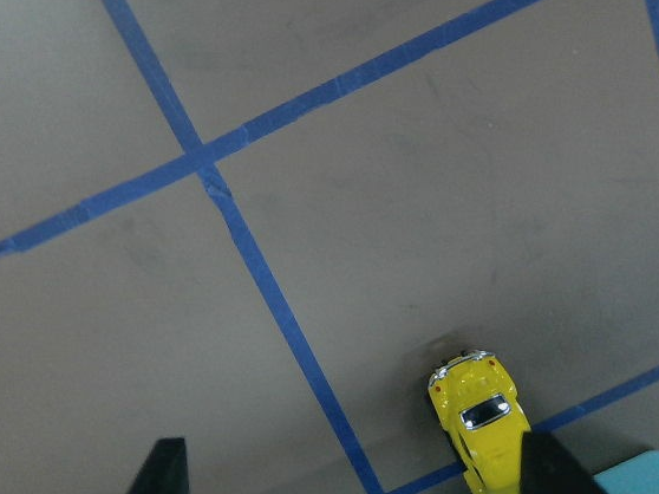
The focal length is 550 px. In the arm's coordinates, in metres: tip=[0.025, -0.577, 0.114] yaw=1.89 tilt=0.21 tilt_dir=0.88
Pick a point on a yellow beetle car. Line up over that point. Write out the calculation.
Yellow beetle car: at (470, 389)
Going straight down, the gripper lands at: (307, 303)
Error right in the image: about 0.076 m
Error up in the image: about -0.039 m
Image right, in the arm's axes = (cos(yaw), sin(yaw)) = (cos(1.89), sin(1.89)) = (-0.314, 0.949)
Image up, in the arm's axes = (-sin(yaw), cos(yaw)) = (-0.949, -0.314)
Move = error right * image right + error up * image up = 0.076 * (-0.314, 0.949) + (-0.039) * (-0.949, -0.314) = (0.013, 0.084) m
Target = tip + move = (0.025, -0.577) + (0.013, 0.084) = (0.038, -0.493) m
Distance to move = sqrt(0.013^2 + 0.084^2) = 0.085 m
Already lined up (within 0.02 m)? 0.085 >= 0.02, so no
